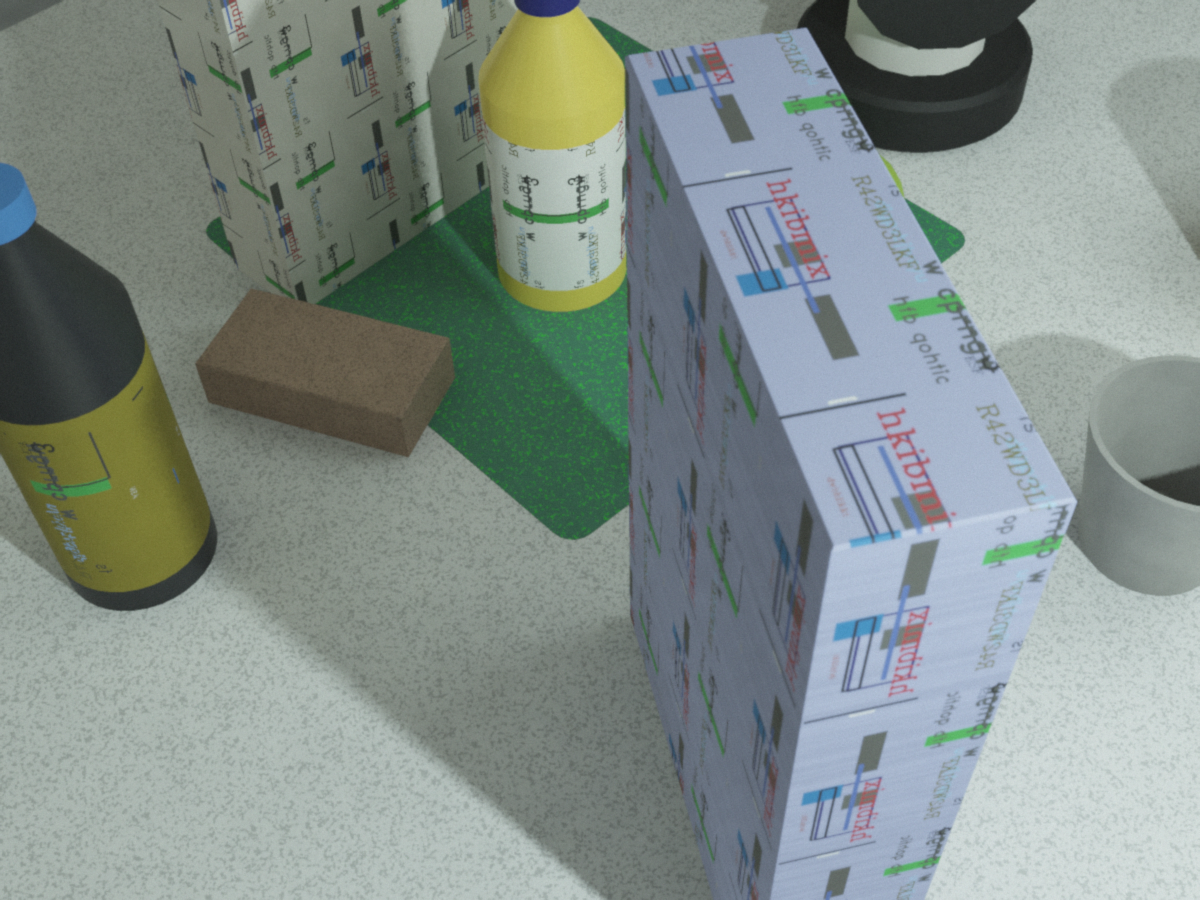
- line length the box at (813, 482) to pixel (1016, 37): 615 millimeters.
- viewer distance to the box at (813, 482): 299 millimeters.
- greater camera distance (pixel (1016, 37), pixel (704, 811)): Pixel (1016, 37).
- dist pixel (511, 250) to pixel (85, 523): 254 millimeters.
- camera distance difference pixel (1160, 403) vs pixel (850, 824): 226 millimeters.
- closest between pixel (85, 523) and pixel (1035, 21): Pixel (85, 523).
